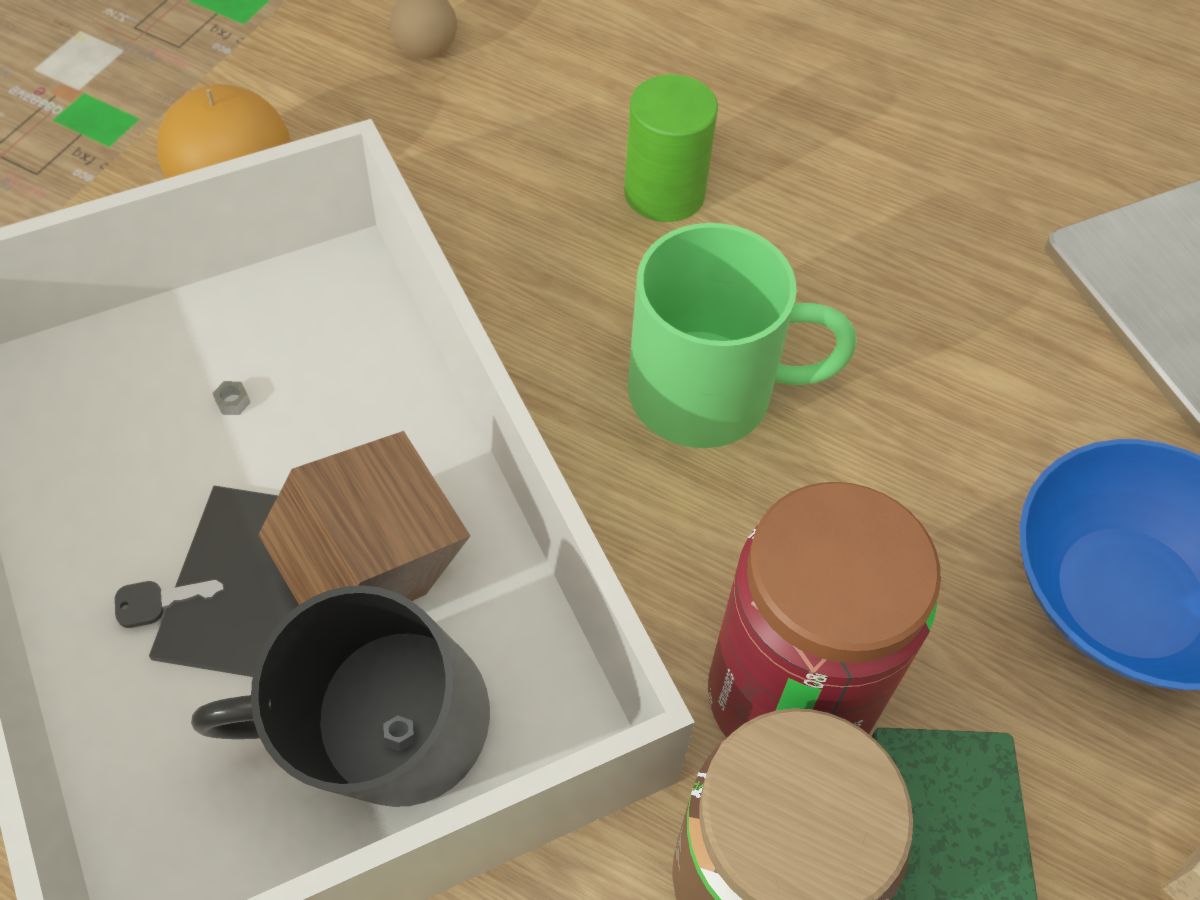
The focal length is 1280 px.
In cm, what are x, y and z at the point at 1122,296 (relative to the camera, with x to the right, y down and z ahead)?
(29.9, -8.8, 73.2)

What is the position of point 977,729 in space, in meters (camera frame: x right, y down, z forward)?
(0.177, 0.131, 0.601)

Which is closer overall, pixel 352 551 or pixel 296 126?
pixel 352 551

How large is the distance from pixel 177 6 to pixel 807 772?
6.167 ft

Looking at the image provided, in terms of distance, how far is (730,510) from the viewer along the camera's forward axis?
66.1cm

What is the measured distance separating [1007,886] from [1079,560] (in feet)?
0.619

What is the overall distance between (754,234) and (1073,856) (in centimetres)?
32.7

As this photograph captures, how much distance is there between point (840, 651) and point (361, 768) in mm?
228

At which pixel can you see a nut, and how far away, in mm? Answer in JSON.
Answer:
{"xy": [396, 726], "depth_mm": 572}

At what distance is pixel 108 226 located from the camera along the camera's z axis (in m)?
0.668

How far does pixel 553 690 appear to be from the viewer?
601 millimetres

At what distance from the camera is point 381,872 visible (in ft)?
1.618

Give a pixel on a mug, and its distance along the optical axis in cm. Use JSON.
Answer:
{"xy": [351, 694], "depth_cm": 58.2}

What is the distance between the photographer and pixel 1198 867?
0.536 m

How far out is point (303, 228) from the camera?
73.1cm

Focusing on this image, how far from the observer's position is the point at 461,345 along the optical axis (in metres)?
0.645

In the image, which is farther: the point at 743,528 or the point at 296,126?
the point at 296,126

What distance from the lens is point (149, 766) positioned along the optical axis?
57.5 centimetres

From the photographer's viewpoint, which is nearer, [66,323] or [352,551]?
[352,551]
